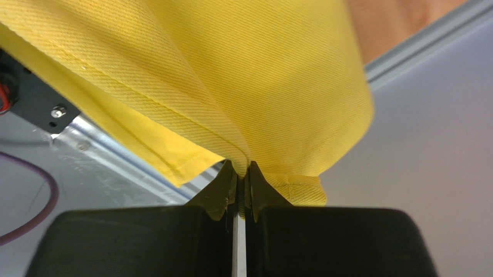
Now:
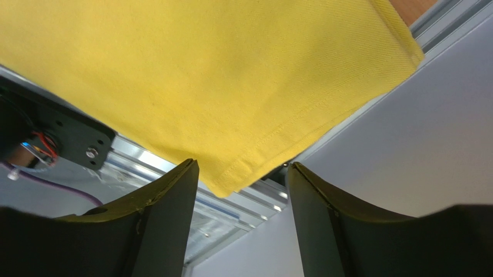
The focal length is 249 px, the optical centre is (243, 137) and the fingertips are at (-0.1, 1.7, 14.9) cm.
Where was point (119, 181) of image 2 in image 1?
[77, 151]
